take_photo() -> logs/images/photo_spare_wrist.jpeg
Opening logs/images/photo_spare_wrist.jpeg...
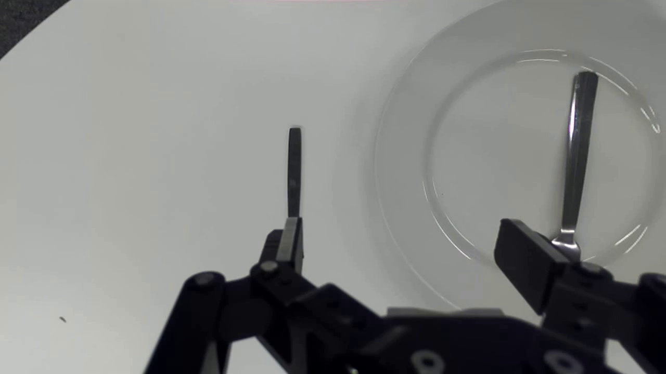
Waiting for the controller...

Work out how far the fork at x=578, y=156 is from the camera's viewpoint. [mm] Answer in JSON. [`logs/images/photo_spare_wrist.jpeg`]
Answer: {"value_mm": 278}
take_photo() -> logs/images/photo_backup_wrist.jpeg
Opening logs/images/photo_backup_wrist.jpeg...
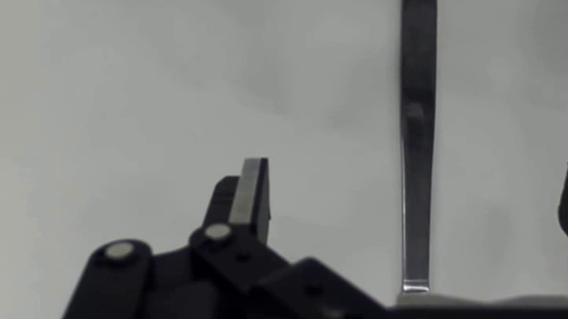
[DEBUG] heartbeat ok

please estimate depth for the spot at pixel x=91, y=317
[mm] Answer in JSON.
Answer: {"value_mm": 93}
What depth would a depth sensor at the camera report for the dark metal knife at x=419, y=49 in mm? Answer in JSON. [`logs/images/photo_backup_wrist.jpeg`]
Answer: {"value_mm": 173}
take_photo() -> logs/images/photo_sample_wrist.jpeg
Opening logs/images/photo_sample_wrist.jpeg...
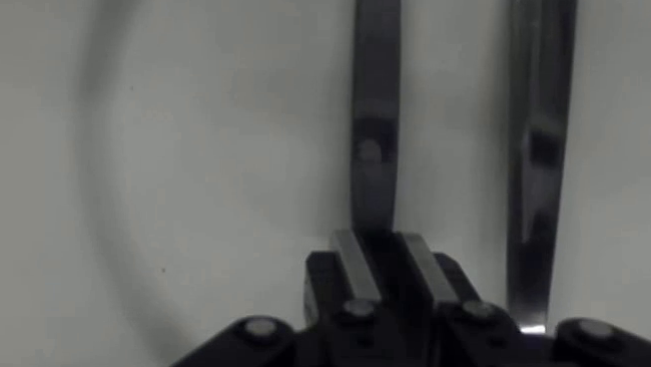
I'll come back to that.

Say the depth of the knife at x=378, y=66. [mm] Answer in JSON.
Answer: {"value_mm": 174}
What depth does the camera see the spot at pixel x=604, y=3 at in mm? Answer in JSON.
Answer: {"value_mm": 186}
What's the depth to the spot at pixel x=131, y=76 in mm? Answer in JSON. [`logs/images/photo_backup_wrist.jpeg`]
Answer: {"value_mm": 181}
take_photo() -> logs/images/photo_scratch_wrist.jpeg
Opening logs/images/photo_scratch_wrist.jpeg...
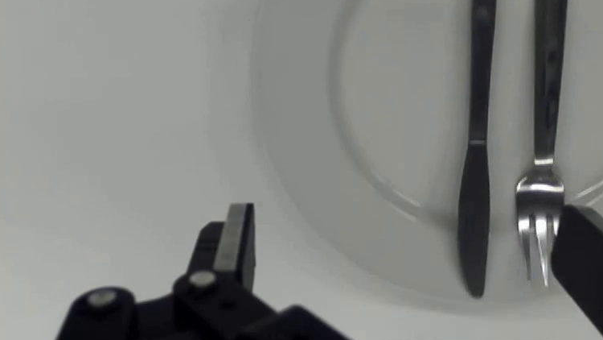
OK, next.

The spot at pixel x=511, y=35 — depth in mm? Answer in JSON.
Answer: {"value_mm": 292}
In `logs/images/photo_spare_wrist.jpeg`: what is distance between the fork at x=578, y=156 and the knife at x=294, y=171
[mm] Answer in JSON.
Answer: {"value_mm": 228}
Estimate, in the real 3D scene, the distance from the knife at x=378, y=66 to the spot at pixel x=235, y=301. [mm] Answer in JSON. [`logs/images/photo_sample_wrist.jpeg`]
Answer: {"value_mm": 73}
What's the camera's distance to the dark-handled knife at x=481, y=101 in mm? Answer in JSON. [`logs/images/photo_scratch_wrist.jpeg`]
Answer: {"value_mm": 298}
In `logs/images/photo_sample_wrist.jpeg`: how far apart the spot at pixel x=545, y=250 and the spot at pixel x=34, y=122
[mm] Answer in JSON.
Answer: {"value_mm": 136}
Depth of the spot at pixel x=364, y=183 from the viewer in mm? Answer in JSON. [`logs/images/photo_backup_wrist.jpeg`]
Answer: {"value_mm": 188}
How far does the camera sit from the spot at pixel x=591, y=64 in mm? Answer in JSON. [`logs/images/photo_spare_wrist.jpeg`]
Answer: {"value_mm": 286}
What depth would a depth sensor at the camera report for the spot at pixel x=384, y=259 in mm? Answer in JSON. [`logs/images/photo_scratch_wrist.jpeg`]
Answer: {"value_mm": 335}
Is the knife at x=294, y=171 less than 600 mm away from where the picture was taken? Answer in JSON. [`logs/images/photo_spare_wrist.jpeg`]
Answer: {"value": true}
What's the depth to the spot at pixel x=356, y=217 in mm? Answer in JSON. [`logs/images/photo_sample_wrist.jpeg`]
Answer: {"value_mm": 177}
